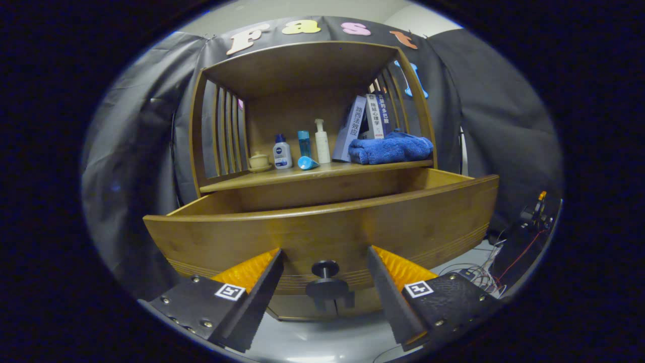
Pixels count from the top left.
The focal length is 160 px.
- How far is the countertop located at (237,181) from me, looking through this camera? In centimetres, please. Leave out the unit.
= 32.6
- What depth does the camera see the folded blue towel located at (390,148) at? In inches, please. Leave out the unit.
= 11.8
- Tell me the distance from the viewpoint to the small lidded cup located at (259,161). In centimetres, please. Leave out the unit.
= 52.5
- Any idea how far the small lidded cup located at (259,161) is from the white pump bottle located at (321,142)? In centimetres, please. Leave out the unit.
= 23.0
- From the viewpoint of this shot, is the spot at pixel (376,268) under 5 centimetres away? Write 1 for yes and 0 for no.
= 0
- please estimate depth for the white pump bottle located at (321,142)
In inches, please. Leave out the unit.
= 22.1
